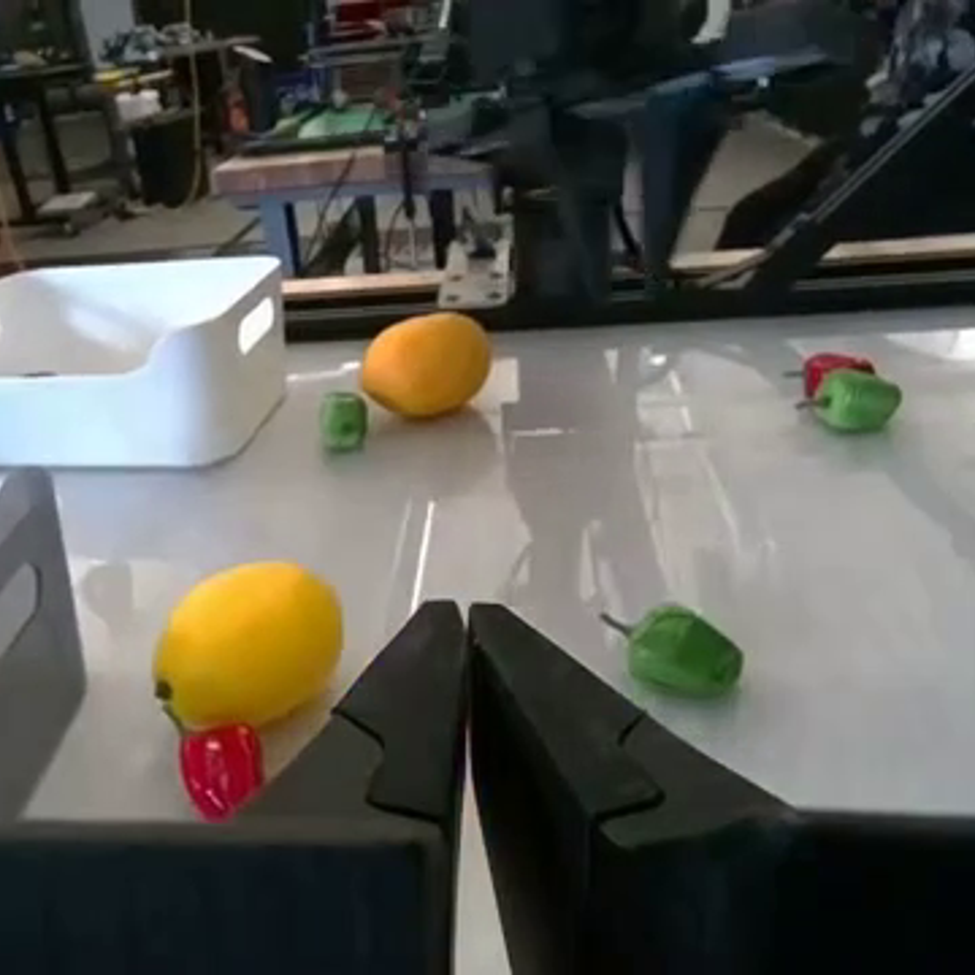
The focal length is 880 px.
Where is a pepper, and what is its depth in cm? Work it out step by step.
Location: (683, 659)
Edges: (655, 683), (687, 608)
Size in the image = √((687 − 655)² + (683 − 608)²) = 82 px
Physical size ≈ 2.6 cm
Distance from the camera = focal length × physical size ÷ size in the image = 880 × 2.6 ÷ 82 = 27.9 cm
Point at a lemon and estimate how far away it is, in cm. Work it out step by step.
Location: (250, 648)
Edges: (159, 647), (341, 640)
Size in the image = √((341 − 159)² + (647 − 640)²) = 182 px
Physical size ≈ 5.9 cm
Distance from the camera = focal length × physical size ÷ size in the image = 880 × 5.9 ÷ 182 = 28.5 cm
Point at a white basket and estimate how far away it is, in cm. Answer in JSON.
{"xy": [55, 380], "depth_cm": 45.9}
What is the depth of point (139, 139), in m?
4.833
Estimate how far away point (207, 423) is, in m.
0.464
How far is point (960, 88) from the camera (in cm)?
51.5
